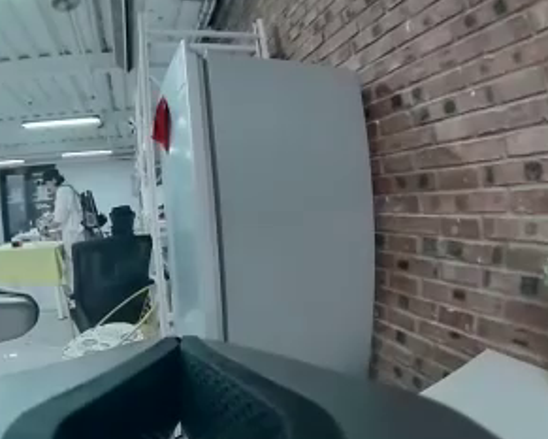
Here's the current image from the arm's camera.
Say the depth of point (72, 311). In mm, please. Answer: Roughly 1479 mm from the viewpoint.
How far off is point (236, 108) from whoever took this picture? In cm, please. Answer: Maybe 66 cm.
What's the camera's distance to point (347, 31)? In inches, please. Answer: 37 in or so.
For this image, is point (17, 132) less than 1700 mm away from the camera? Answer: no
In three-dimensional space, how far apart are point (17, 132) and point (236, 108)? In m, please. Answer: Roughly 4.30 m in a straight line.
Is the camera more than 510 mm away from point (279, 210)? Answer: yes
